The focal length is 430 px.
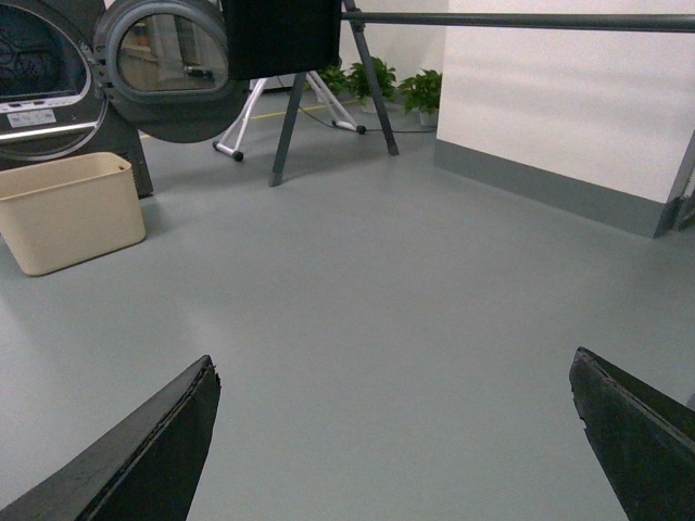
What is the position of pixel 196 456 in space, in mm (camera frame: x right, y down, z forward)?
(-31, 39, 88)

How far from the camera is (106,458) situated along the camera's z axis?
0.223ft

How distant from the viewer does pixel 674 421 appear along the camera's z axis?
0.240 ft

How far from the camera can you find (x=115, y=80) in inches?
50.37

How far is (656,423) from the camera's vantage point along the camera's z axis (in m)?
0.074

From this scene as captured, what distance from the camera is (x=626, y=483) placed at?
82 mm

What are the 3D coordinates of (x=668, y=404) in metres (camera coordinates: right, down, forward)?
(0.059, 0.025, 0.078)

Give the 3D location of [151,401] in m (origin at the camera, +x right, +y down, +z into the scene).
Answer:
(-0.037, 0.025, 0.081)

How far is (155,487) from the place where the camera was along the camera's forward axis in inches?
2.93

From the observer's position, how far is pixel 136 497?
0.069 m

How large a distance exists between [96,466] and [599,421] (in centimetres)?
9.3

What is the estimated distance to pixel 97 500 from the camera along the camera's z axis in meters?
0.061

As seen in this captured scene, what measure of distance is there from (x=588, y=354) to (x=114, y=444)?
9.5 cm

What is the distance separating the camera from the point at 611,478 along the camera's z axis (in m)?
0.086
